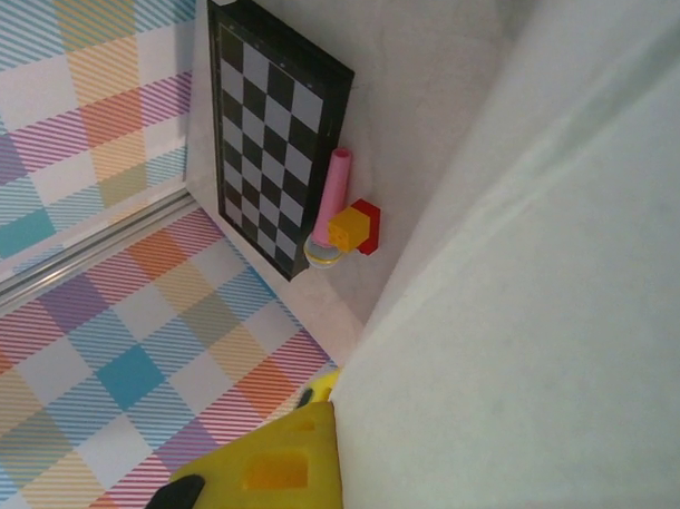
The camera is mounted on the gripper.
What is the depth value of pixel (54, 452)?
0.695 meters.
What's the camera depth reading for pixel (54, 400)?
0.724 meters.
How far does pixel (410, 218) lie from the point of view of this shot?
0.492 meters.
Find the distance between pixel (49, 16) and the camera.
0.451 meters.
